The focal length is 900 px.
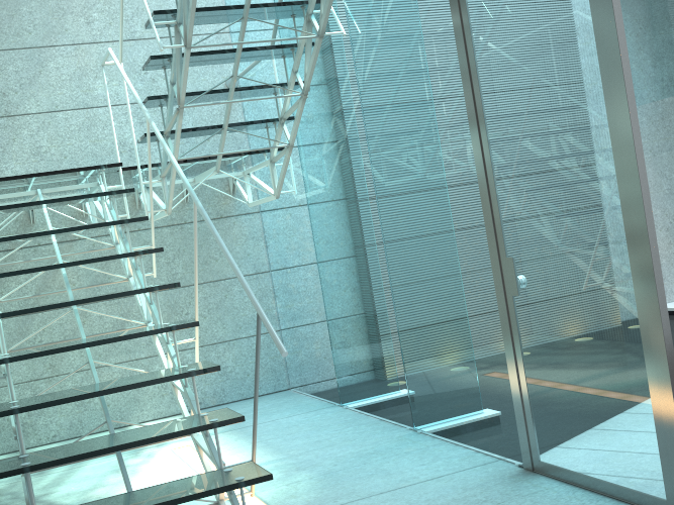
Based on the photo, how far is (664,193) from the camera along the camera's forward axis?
726 cm

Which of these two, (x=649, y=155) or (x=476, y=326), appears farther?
(x=649, y=155)

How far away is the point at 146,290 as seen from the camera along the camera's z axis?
3660mm

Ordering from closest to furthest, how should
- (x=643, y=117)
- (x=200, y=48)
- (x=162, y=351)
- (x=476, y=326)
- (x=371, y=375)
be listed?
1. (x=476, y=326)
2. (x=162, y=351)
3. (x=371, y=375)
4. (x=200, y=48)
5. (x=643, y=117)

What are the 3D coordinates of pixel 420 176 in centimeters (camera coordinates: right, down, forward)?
(35, -32, 380)

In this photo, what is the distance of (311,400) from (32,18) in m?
2.92

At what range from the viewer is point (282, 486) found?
3.68 meters

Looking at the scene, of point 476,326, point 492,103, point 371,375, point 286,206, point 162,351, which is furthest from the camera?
point 286,206

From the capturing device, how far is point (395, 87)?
3.88 metres

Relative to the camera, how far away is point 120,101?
5679 millimetres

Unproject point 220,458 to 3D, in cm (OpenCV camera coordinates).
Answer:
(-40, 71, 307)

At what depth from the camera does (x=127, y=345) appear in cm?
564

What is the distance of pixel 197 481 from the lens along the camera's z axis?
9.55ft

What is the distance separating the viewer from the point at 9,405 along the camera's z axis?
10.2ft

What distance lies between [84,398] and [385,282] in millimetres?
1679

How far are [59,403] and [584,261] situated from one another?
1.83 metres

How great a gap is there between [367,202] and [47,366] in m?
2.41

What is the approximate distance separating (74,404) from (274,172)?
6.36 feet

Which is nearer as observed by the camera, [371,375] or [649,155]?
[371,375]

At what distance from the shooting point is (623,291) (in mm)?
2712

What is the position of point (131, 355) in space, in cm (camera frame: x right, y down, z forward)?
(-130, 65, 564)

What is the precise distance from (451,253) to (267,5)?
1.48 m

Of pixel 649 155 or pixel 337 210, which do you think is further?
pixel 649 155
